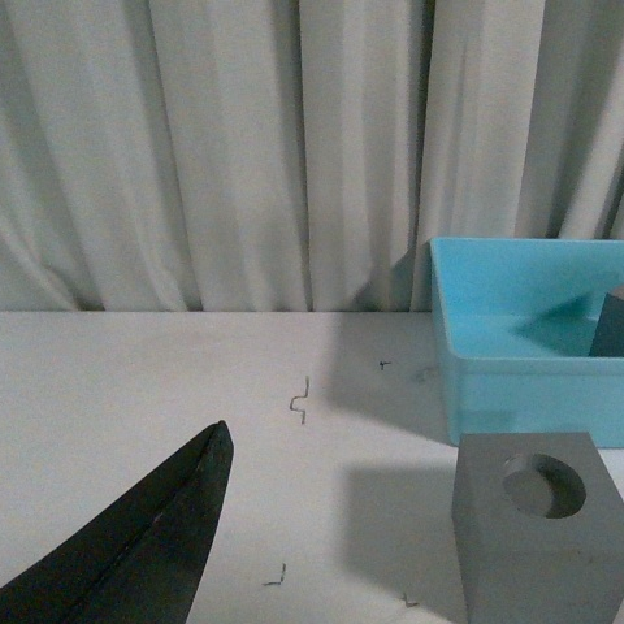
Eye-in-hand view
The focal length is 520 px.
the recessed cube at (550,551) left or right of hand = Right
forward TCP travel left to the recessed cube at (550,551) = 4.0 inches
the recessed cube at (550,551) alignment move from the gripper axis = 3.2 inches to the right / 7.0 inches down
